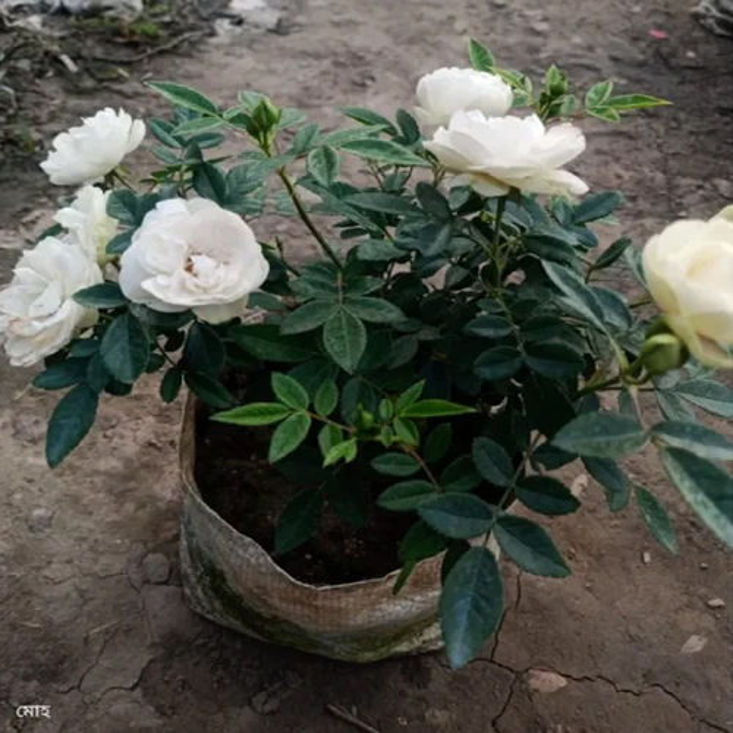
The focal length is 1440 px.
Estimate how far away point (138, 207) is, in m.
1.02
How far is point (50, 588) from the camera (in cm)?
136.3
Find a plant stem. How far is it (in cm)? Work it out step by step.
Pixel: (307, 217)
Edges: (279, 169), (339, 269)
Size in pixels = sqrt((339 - 279)^2 + (269 - 169)^2) = 117 px
True size ≈ 8.5 cm
Distance = focal length * true size / size in pixels = 1440 * 8.5 / 117 = 104.6 cm
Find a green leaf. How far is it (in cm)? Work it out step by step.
Pixel: (471, 604)
Edges: (458, 667), (481, 547)
Size in pixels = sqrt((481 - 458)^2 + (667 - 547)^2) = 122 px
True size ≈ 7.8 cm
Distance = focal length * true size / size in pixels = 1440 * 7.8 / 122 = 92.1 cm
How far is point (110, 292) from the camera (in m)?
0.98
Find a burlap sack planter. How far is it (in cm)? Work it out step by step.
Pixel: (292, 601)
Edges: (181, 534), (439, 648)
Size in pixels = sqrt((439 - 181)^2 + (648 - 534)^2) = 282 px
True size ≈ 23.0 cm
Distance = focal length * true size / size in pixels = 1440 * 23.0 / 282 = 117.4 cm
